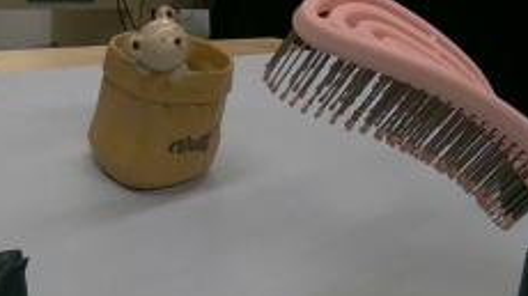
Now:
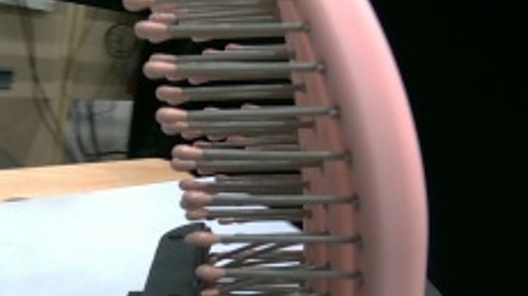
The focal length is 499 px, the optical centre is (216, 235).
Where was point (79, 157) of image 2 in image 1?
hidden
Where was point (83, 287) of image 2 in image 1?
[261, 121]
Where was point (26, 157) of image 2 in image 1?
hidden
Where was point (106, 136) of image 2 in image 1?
hidden
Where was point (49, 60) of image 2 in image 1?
out of view
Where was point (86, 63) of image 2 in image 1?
out of view
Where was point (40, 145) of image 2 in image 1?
hidden
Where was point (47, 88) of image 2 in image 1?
out of view
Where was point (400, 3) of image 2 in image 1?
out of view
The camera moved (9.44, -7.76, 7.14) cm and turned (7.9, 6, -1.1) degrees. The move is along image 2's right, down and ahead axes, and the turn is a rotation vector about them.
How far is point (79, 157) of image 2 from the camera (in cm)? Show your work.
Match in image 1: hidden, so can't triangulate
Estimated depth ≈ 181.1 cm
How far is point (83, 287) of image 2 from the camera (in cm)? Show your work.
Match in image 1: (261, 121)
Lens distortion: small
Without the rotation = (261, 121) rotated by (-7.9, -6, 1.1) degrees = (210, 192)
Disparity in x = 210 − 83 = 127 px
Pixels from centre = 210 − 216 = -6 px
Depth = (focal length × move right − pixels from centre × move ahead) ÷ disparity = (499 × 9.44 − (-6) × 7.14) ÷ 127 = (4710.56 − (-42.84)) ÷ 127 = 4753.4 ÷ 127 = 37.4 cm
